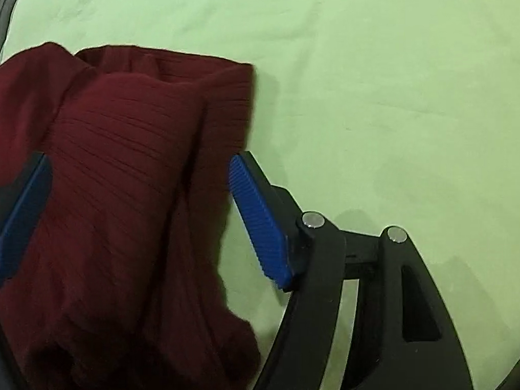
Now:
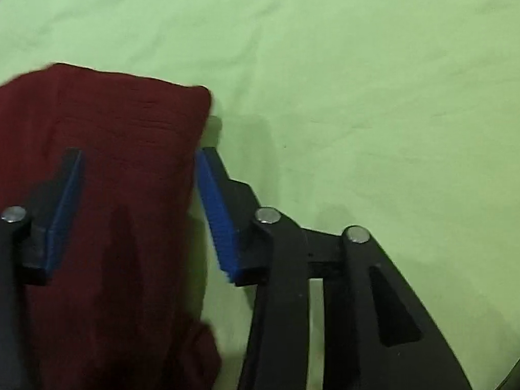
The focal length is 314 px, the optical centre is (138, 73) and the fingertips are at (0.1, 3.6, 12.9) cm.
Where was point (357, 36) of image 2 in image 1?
[422, 13]
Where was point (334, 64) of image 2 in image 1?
[400, 41]
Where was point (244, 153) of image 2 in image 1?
[303, 133]
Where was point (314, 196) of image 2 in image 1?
[373, 183]
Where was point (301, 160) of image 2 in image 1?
[361, 143]
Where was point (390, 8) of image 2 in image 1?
out of view
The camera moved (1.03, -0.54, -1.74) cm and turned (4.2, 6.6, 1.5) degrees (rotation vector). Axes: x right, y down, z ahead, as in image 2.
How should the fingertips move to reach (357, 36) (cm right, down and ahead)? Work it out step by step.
Match in image 1: (422, 13)
Lens distortion: too large to triangulate
Estimated depth ≈ 15.4 cm
Right of the camera ≈ 13.1 cm
Down from the camera ≈ -2.2 cm
Offset = (right, down, depth) - fingertips = (13.1, -2.2, 15.4) - (0.1, 3.6, 12.9) = (13.0, -5.8, 2.5) cm
Would the fingertips close on that exact spot? no
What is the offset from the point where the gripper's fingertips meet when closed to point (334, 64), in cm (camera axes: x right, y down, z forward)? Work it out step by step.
Match in image 1: (400, 41)
Lens distortion: too large to triangulate
Estimated depth ≈ 15.9 cm
Right of the camera ≈ 11.5 cm
Down from the camera ≈ -0.5 cm
Offset = (right, down, depth) - fingertips = (11.5, -0.5, 15.9) - (0.1, 3.6, 12.9) = (11.4, -4.1, 3.0) cm
Would the fingertips close on that exact spot? no
